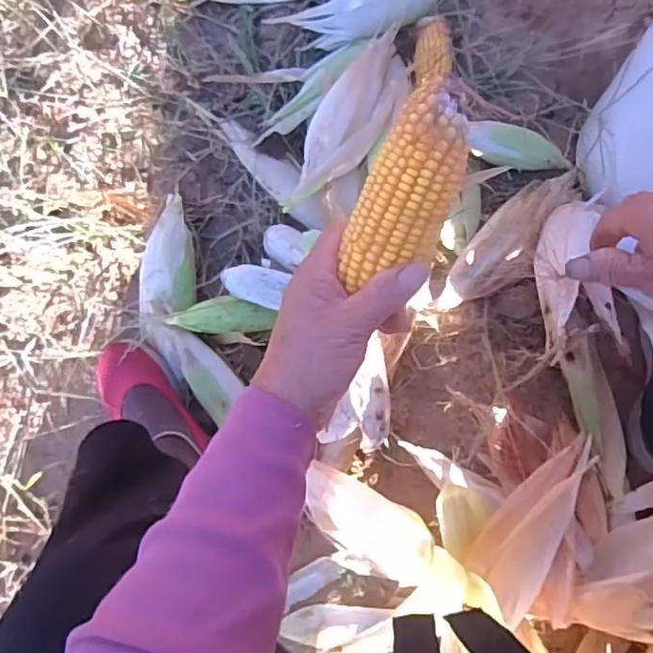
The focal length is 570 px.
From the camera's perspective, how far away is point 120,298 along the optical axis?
0.85m

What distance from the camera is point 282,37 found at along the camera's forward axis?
78.9 cm

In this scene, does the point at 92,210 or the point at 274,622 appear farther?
the point at 92,210

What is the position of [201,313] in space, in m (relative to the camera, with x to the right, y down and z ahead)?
(-0.159, -0.019, 0.753)

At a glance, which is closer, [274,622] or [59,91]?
[274,622]

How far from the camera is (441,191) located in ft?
1.00

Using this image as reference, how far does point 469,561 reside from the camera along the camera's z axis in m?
0.66

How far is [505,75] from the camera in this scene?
766 millimetres

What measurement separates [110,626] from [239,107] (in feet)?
2.28

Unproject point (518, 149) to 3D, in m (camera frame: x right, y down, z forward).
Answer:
(0.261, -0.242, 0.749)

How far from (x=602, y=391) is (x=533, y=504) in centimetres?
16.9

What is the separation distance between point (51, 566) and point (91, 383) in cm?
46.7

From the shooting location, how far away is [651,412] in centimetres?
66.3

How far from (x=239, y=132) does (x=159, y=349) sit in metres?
0.31

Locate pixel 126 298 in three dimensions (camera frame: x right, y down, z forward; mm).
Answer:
(-289, -42, 855)

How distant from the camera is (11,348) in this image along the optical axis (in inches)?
33.51

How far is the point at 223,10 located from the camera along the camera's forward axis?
2.765ft

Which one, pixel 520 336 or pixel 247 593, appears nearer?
pixel 247 593

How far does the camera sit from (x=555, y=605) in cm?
61.9

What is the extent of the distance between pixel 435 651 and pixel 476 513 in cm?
30.4

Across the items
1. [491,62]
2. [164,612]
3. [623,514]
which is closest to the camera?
[164,612]

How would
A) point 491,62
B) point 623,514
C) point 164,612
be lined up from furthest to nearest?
point 491,62 → point 623,514 → point 164,612

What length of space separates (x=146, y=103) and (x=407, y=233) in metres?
0.63
